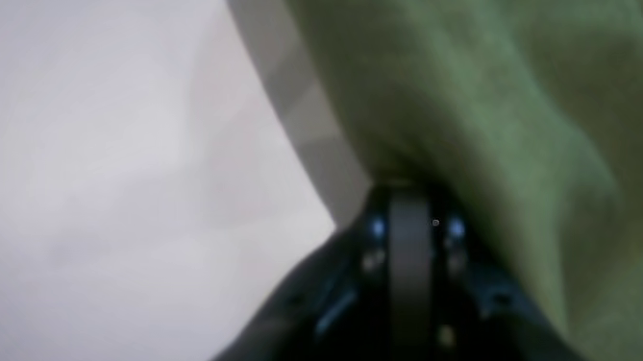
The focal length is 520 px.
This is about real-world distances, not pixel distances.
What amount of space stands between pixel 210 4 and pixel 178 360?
0.08 metres

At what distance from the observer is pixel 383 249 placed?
9.7cm

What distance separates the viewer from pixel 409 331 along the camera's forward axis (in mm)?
93

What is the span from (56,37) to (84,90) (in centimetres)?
1.2

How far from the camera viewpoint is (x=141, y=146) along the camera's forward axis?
0.12m

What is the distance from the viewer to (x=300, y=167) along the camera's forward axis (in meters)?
0.12

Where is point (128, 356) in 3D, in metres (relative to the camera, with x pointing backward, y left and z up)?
(-0.107, 0.038, -0.035)

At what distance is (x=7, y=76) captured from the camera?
0.12 metres

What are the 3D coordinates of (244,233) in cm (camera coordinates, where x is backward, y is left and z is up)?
(-11.6, 1.6, -1.2)

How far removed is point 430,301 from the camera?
9.4 centimetres

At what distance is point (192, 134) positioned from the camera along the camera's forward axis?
120 mm

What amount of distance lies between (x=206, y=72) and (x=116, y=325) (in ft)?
0.18

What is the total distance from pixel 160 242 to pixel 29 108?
3.7 cm

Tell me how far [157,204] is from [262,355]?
0.176ft

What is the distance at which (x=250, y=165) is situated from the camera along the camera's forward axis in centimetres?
12.0

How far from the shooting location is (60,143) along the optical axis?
0.12m

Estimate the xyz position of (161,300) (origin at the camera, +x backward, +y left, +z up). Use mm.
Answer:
(-111, 32, -25)

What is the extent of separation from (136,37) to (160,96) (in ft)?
0.04
